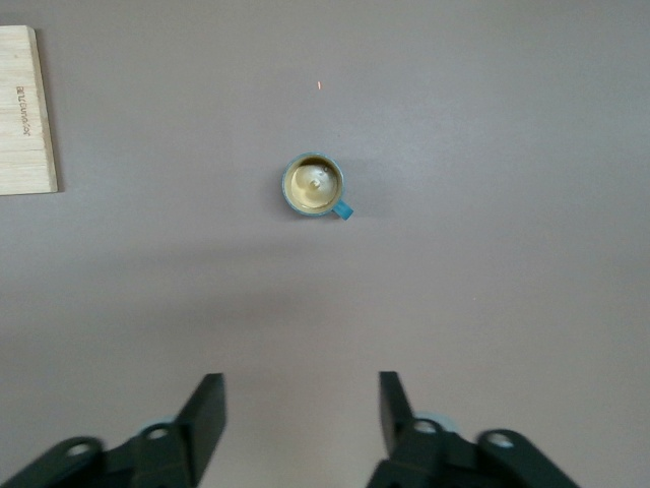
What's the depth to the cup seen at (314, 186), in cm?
It's roughly 60.2 centimetres from the lens.

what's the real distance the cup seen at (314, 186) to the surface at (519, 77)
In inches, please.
I get 13.7 inches.

